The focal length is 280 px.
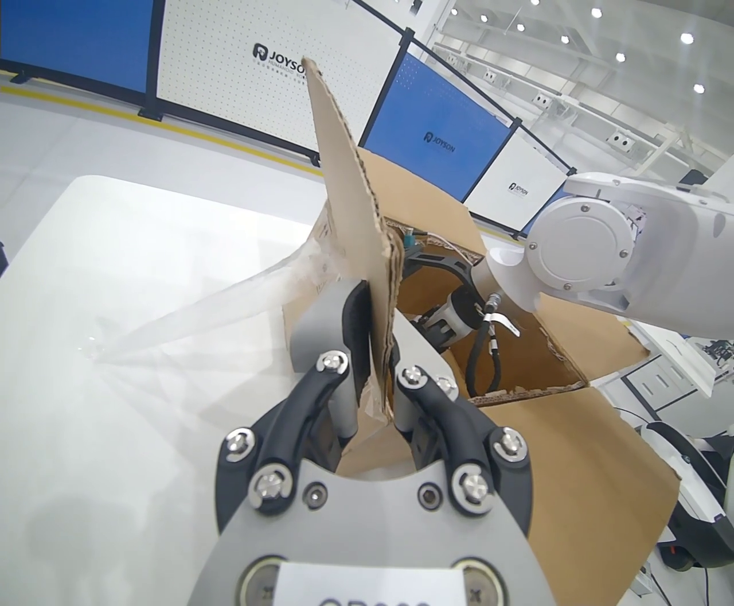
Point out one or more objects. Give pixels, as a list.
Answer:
- black cable (473, 362)

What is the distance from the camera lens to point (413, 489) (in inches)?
2.33

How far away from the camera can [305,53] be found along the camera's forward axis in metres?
1.79

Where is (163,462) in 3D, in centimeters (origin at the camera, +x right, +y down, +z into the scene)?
(-17.7, 13.4, 22.0)

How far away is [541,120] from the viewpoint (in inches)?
172.93

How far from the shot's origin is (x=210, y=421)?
10.15 inches

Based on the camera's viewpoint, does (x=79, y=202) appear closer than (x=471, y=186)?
Yes

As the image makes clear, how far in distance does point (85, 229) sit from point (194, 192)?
138.2 cm

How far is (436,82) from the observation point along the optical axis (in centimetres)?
220.7

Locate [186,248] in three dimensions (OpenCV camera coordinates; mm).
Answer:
(-268, -80, 384)

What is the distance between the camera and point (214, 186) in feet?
5.15

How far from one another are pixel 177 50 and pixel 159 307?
2213mm

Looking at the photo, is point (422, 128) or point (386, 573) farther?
point (422, 128)

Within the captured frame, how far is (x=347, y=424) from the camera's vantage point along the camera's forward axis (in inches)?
3.74

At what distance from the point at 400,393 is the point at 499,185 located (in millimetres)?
3856

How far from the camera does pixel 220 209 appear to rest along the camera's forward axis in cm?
47.5

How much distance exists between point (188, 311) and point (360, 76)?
95.31 inches

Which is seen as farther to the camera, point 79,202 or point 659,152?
point 659,152
